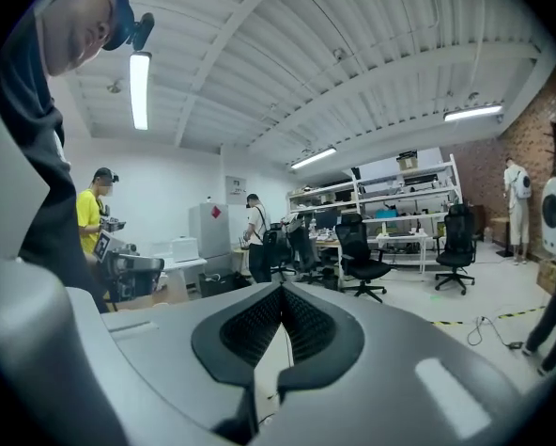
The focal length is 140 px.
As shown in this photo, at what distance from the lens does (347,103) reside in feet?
5.36

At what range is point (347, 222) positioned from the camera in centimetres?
183.4

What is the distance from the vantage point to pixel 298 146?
9.846 feet

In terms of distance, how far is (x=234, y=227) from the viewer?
2725mm

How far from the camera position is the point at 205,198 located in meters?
2.51

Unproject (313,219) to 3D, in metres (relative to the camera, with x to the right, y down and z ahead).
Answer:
(0.741, -0.065, 2.928)

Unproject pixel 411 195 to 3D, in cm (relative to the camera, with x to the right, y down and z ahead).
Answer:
(235.2, -44.1, 188.6)

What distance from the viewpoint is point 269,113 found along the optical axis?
6.218 feet

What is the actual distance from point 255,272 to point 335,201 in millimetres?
2590

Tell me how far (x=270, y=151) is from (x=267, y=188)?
2.987 ft

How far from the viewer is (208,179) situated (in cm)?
256.8

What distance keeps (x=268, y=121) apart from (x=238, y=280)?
2.59 meters

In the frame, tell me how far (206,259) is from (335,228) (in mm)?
1907

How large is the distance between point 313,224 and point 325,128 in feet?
6.53

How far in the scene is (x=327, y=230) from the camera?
2.70 meters

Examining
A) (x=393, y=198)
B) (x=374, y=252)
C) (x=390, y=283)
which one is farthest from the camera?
(x=374, y=252)

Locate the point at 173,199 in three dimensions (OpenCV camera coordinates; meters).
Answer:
(-1.820, -0.384, 2.131)

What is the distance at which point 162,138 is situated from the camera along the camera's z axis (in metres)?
1.92

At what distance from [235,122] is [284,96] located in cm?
96.0

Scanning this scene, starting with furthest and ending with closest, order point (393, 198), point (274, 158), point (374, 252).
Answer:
point (274, 158), point (374, 252), point (393, 198)

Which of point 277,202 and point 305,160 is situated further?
point 277,202

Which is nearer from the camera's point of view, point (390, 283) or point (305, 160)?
point (390, 283)
